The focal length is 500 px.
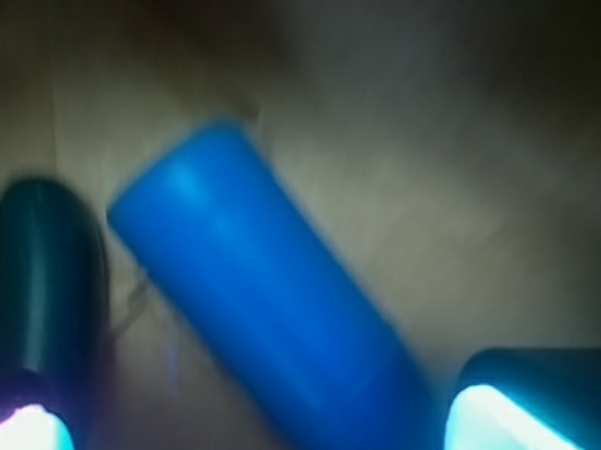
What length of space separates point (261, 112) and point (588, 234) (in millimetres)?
86

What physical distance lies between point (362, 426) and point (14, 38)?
129 millimetres

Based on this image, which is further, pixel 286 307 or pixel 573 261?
pixel 573 261

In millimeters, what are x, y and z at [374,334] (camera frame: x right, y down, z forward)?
(15, 22, 102)

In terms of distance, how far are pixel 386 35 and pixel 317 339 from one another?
7.8cm

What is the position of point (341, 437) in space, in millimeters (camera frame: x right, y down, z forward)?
(8, 42, 100)

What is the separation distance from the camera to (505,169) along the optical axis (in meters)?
0.13

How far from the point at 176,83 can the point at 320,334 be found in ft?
0.24

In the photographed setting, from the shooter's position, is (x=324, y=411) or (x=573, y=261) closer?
(x=324, y=411)

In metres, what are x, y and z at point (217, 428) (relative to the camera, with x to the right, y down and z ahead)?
(-0.020, 0.051, 0.122)

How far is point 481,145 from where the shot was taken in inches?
5.05

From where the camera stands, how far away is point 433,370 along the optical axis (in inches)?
4.94

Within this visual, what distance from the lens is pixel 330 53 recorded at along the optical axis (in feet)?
0.42

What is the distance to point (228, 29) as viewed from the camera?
0.413ft

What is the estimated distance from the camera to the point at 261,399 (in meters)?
0.10

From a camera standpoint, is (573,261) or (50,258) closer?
(50,258)

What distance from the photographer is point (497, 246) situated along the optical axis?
0.422 ft

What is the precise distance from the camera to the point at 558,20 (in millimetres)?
130

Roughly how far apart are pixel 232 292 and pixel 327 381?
25 millimetres

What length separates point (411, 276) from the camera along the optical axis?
0.13 m
